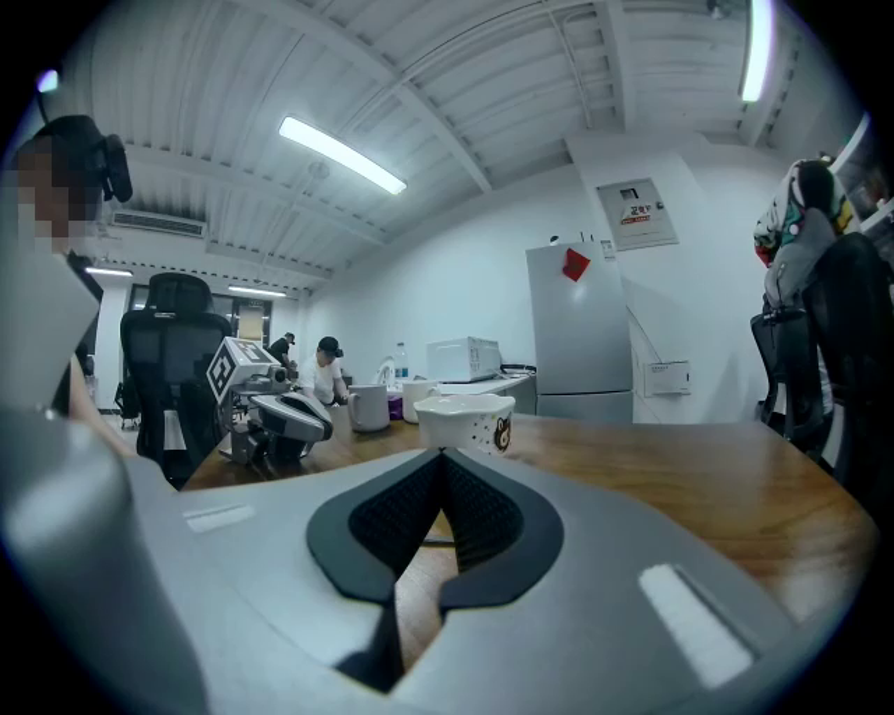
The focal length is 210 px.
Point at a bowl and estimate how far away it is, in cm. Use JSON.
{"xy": [465, 419], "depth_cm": 16.1}
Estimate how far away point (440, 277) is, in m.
2.208
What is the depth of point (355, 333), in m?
3.038
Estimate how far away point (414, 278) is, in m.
2.431
